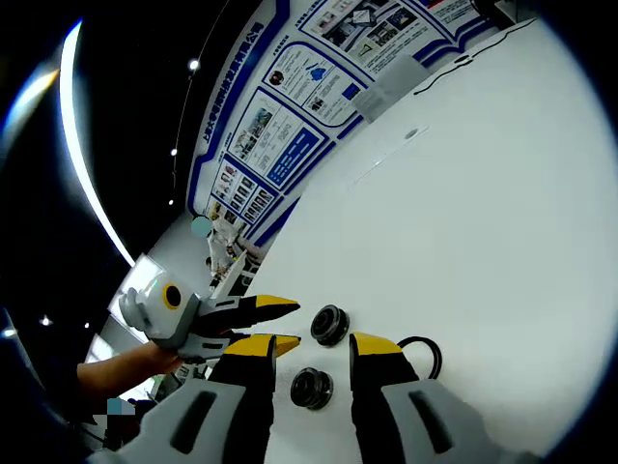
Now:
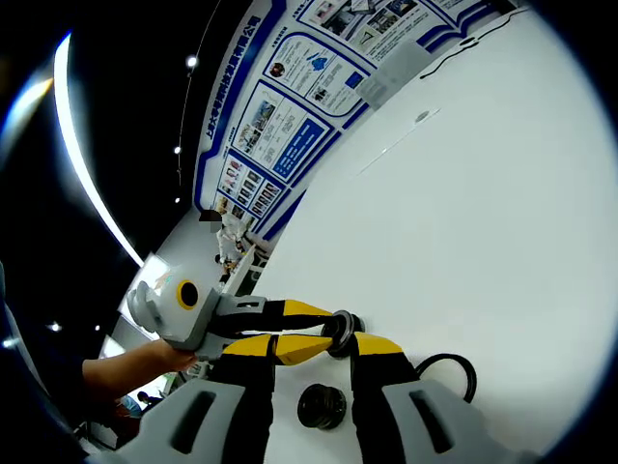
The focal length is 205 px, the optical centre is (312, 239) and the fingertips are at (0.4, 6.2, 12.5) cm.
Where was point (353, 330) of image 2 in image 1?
[340, 323]
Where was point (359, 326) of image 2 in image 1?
[345, 319]
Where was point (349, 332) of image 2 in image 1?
[335, 323]
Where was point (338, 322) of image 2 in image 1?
[327, 315]
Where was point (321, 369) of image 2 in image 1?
[310, 355]
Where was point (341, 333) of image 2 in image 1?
[329, 323]
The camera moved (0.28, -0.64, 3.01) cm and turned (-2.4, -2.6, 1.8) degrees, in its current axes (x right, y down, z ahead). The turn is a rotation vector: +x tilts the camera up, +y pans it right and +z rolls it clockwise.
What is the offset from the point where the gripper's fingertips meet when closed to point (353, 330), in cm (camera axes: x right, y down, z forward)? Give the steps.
Match in image 1: (340, 323)
Lens distortion: too large to triangulate
Estimated depth ≈ 15.7 cm
Right of the camera ≈ 3.4 cm
Down from the camera ≈ 7.6 cm
Offset = (right, down, depth) - fingertips = (3.4, 7.6, 15.7) - (0.4, 6.2, 12.5) = (3.0, 1.4, 3.2) cm
If I closed now, would that point be between the fingertips? no
